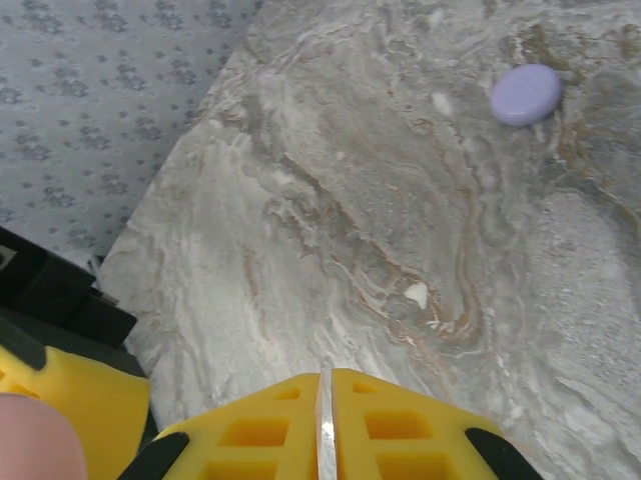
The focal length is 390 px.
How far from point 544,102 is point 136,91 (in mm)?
611

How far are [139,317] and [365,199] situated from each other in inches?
14.77

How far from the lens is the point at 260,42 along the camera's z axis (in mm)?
605

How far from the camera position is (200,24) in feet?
2.153

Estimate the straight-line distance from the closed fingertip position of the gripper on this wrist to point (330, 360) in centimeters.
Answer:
25.6

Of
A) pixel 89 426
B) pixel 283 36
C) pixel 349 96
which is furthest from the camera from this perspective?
pixel 283 36

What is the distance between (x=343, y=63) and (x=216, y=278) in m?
0.300

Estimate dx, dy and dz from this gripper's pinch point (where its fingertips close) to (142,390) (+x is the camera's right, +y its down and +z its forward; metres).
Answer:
(-0.055, 0.010, 0.024)

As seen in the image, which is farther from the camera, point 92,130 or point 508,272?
point 92,130

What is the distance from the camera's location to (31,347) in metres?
0.103

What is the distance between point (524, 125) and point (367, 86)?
18.5 cm

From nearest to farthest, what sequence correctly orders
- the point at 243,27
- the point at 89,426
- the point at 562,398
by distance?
1. the point at 89,426
2. the point at 562,398
3. the point at 243,27

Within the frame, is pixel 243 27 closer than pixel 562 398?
No

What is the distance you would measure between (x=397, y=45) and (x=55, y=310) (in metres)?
0.404

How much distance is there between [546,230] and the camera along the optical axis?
27.1cm

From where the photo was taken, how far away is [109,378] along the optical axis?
0.109 meters

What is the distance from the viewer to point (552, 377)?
24.0 centimetres

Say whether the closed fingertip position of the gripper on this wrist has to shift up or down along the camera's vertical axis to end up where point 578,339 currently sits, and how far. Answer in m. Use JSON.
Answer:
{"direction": "down", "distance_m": 0.026}

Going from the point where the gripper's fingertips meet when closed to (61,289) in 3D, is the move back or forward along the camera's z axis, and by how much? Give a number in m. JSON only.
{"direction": "forward", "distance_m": 0.062}

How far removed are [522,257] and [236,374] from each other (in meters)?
0.290

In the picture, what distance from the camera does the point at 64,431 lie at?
8.2 centimetres

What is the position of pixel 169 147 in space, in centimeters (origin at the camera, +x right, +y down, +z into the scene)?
(-28.1, -17.2, 72.1)

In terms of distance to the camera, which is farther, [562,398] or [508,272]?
[508,272]

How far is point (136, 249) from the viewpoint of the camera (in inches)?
24.56

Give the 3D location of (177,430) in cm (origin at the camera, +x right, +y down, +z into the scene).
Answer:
(-2.4, 3.2, 6.5)

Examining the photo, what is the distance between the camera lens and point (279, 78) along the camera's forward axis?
0.540 m

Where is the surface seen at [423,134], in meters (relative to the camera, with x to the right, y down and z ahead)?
(0.094, -0.098, 0.361)
